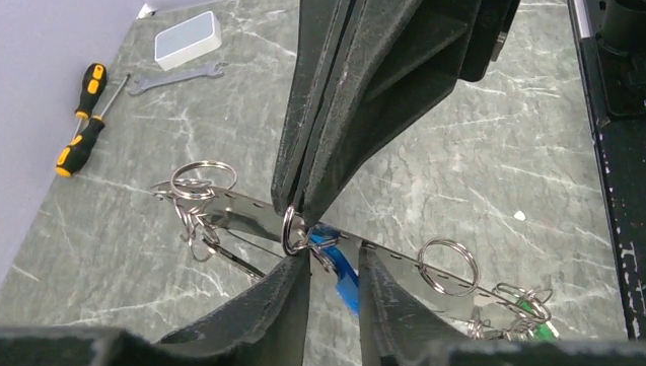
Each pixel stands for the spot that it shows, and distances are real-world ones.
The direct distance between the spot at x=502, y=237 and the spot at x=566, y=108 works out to 6.3 inches.
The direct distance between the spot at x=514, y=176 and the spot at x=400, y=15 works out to 14.0 inches.
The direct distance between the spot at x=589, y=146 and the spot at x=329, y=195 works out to 15.0 inches.
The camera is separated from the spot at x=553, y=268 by 14.2 inches.
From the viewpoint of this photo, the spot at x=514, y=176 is 16.4 inches away.
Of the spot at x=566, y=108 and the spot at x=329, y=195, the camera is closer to the spot at x=329, y=195.
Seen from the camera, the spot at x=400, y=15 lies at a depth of 4.2 inches.
